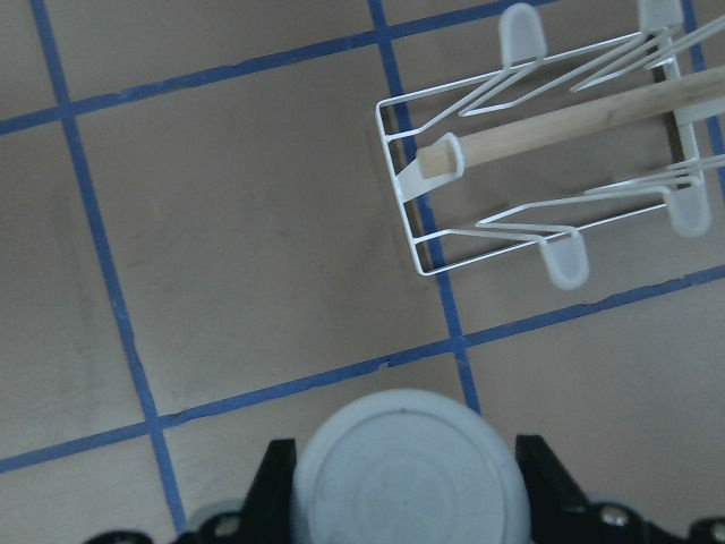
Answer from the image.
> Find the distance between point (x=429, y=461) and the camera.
Looking through the camera, point (x=429, y=461) is about 13.2 cm away.
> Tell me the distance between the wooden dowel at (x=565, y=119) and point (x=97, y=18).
The straight-line distance between the wooden dowel at (x=565, y=119) and point (x=97, y=18) is 34.0 cm.
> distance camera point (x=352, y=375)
Seen from the camera, point (x=352, y=375) lies at a depth of 40.4 cm.
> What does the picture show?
A gripper holds a round, whitish object at the bottom edge, above a grayish-brown surface marked with a grid of blue lines, where a white wire rack with a wooden rod lies at the upper right.
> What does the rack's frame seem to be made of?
White-coated metal wire
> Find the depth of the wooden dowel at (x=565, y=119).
From the lens, the wooden dowel at (x=565, y=119) is about 22.7 cm away.
